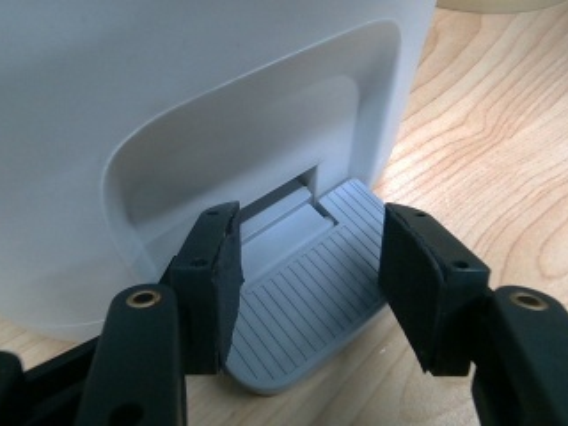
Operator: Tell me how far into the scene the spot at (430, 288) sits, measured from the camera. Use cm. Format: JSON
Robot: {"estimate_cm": 7.2}
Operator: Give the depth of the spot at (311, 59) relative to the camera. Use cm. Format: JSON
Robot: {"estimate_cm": 7.3}
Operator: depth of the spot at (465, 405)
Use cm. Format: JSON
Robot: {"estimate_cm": 10.2}
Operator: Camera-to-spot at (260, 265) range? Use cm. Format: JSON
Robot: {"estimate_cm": 10.3}
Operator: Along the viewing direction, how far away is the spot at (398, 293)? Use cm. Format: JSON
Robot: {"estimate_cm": 8.7}
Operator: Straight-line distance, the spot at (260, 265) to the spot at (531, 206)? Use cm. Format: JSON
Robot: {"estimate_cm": 10.6}
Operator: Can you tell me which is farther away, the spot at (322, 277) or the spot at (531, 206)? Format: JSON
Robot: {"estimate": "spot at (531, 206)"}
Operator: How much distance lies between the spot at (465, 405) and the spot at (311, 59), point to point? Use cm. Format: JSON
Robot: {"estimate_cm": 9.5}
